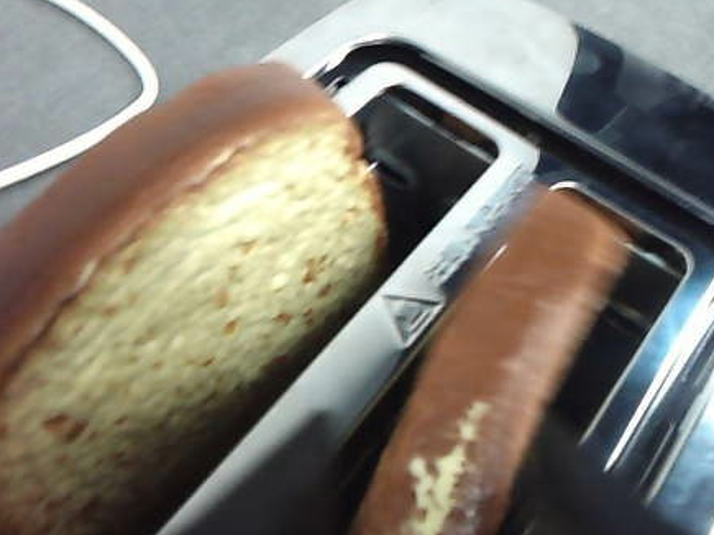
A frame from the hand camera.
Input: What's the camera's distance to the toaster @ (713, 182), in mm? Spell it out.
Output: one hundred seventy-eight millimetres
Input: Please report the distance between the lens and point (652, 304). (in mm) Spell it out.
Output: one hundred seventy-one millimetres
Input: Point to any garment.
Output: not found
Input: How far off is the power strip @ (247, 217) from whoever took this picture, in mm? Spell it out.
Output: can't see any power strip
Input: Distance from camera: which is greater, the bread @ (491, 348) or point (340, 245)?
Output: point (340, 245)
